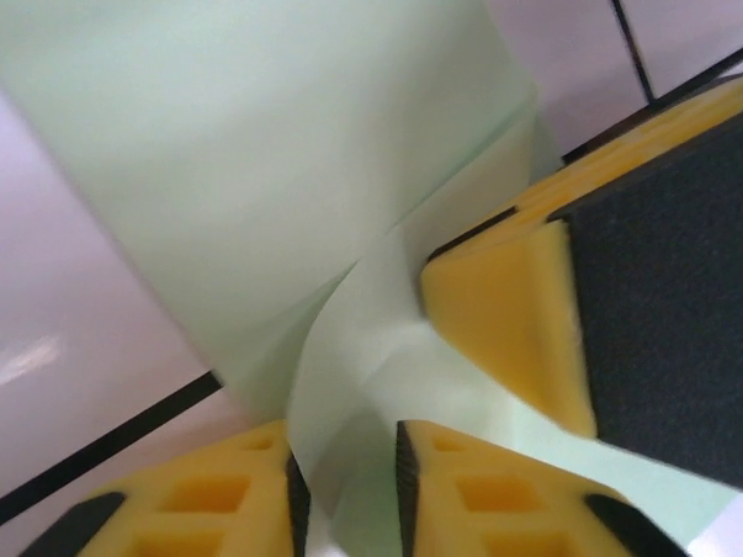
sideways move needed to align with the sheet located at (239,150)?
=> 2.2 centimetres left
How far should I advance the hand so its fingertips are level with the sheet located at (239,150)?
=> ~2.3 centimetres
